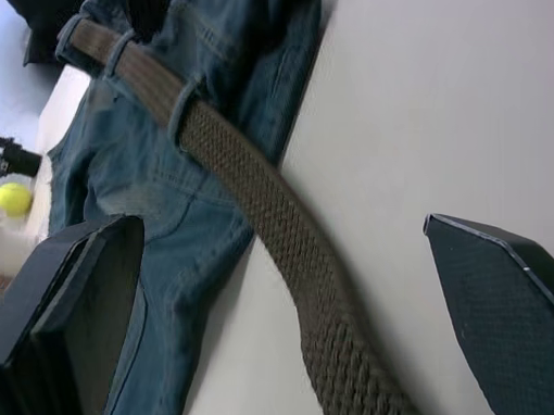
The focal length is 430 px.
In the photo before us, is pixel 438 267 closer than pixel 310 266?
Yes

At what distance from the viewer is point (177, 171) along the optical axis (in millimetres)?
295

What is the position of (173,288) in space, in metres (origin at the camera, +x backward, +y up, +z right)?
(-0.242, -0.046, -0.059)

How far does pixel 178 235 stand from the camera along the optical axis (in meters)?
0.265

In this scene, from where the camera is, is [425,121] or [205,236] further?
[205,236]

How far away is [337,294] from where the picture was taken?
0.156m

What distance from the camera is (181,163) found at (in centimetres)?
29.1

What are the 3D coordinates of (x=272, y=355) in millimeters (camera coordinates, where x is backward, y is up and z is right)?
(-180, -62, -2)

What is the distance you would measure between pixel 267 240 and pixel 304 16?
124mm

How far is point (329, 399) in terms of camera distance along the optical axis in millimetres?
143

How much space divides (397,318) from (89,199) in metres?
0.373

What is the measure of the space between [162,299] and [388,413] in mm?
161

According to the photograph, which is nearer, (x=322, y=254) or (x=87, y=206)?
(x=322, y=254)

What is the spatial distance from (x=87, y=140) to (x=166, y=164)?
189 mm

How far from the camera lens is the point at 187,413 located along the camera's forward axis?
0.223 m

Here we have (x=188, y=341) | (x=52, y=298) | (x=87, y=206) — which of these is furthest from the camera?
(x=87, y=206)

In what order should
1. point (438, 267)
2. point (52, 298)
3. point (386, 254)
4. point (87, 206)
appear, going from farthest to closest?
point (87, 206), point (386, 254), point (438, 267), point (52, 298)

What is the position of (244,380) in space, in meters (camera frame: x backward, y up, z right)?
(-0.190, -0.077, -0.015)

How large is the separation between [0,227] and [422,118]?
2.192 ft

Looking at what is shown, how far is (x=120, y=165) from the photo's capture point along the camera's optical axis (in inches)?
15.67

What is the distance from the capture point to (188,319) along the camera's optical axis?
22.8 cm

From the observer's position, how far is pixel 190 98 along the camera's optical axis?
265 millimetres

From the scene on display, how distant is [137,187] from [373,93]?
9.19 inches
